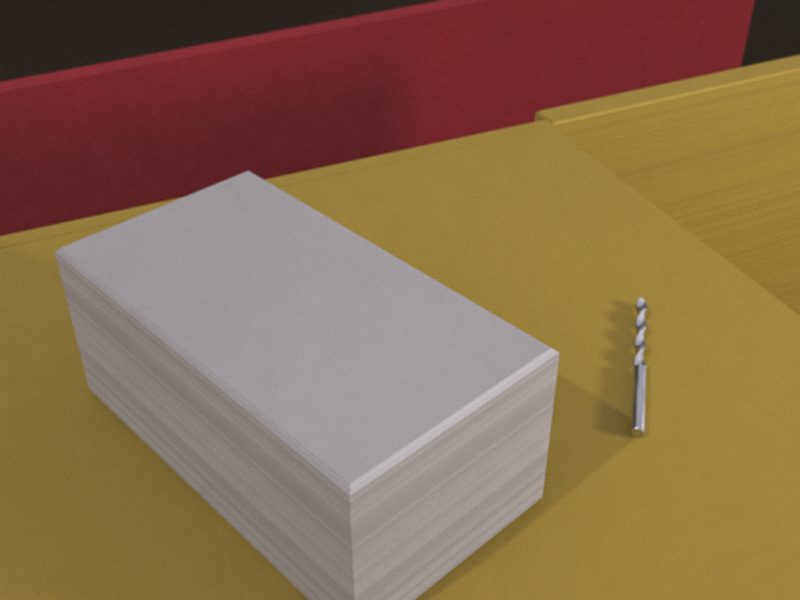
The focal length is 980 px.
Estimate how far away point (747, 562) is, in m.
0.225
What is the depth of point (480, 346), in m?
0.212
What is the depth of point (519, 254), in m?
0.330
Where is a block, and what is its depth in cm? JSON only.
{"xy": [313, 386], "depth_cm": 20.2}
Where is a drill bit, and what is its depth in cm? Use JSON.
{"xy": [639, 374], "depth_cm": 27.3}
